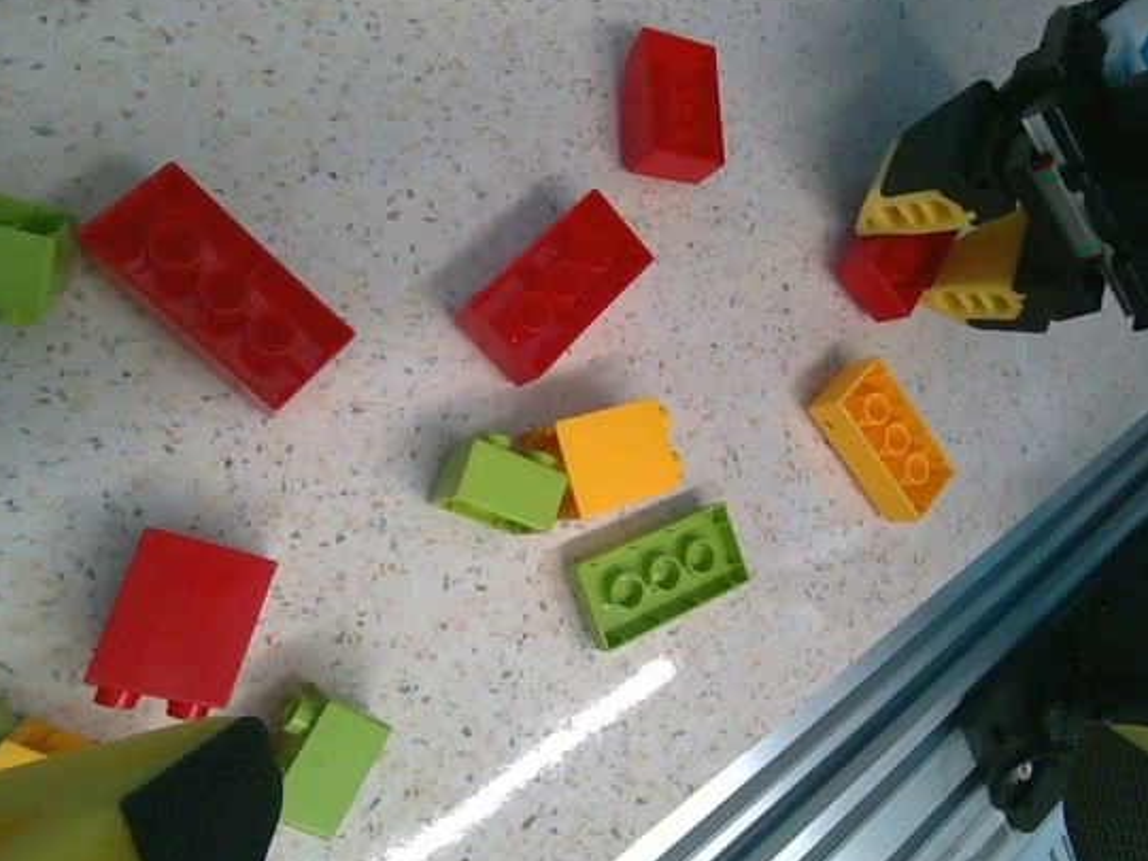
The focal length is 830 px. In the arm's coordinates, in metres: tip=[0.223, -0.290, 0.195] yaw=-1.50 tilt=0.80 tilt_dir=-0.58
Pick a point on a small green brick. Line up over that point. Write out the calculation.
Small green brick: pixel (28, 249)
Going straight down, the gripper lands at: (352, 644)
Offset right in the picture ≈ -0.084 m
Offset up in the picture ≈ 0.096 m
Picture right, in the arm's axes = (cos(yaw), sin(yaw)) = (cos(-1.50), sin(-1.50)) = (0.071, -0.997)
Picture up, in the arm's axes = (-sin(yaw), cos(yaw)) = (0.997, 0.071)
Move = offset right * picture right + offset up * picture up = -0.084 * (0.071, -0.997) + 0.096 * (0.997, 0.071) = (0.090, 0.091) m
Target = tip + move = (0.223, -0.290) + (0.090, 0.091) = (0.313, -0.199) m
Distance to move = sqrt(0.090^2 + 0.091^2) = 0.128 m
Lined up before the move (within 0.02 m)? 0.128 >= 0.02, so no
